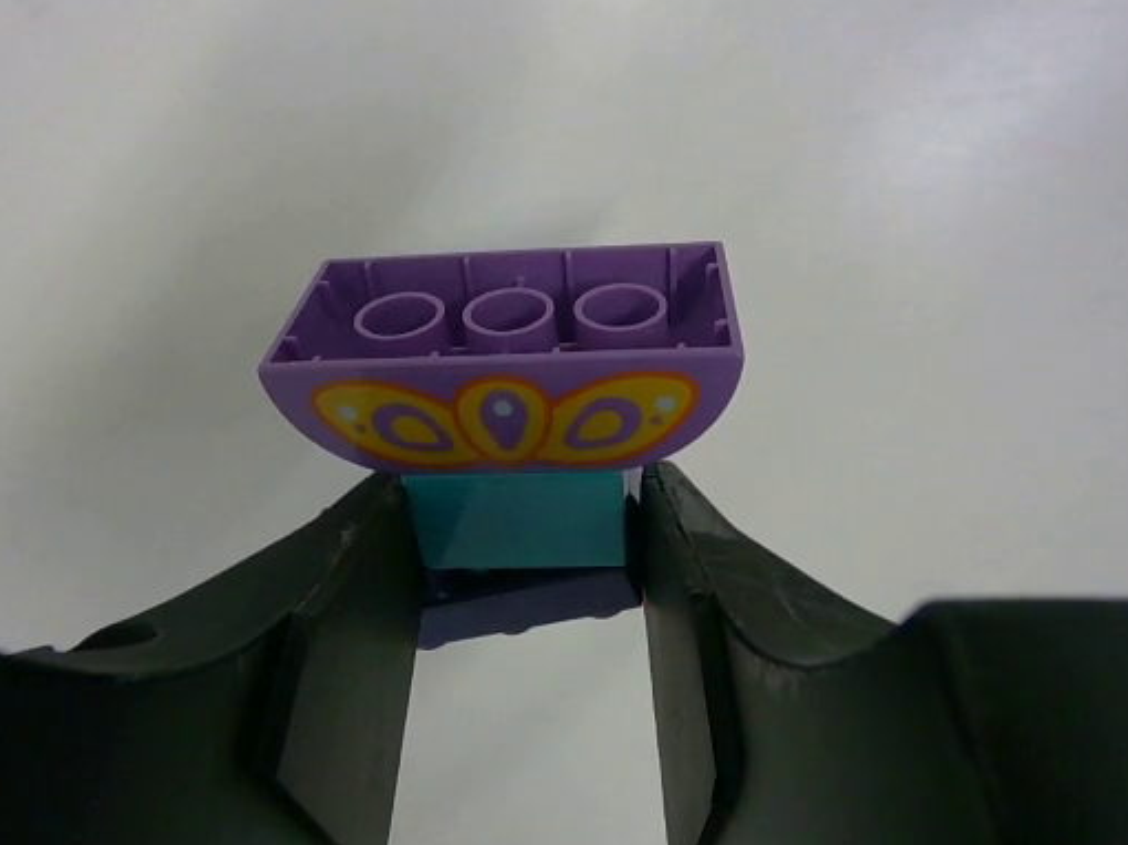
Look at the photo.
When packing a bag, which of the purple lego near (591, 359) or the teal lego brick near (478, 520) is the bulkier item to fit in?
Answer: the purple lego
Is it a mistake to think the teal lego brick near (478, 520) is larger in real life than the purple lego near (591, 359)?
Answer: yes
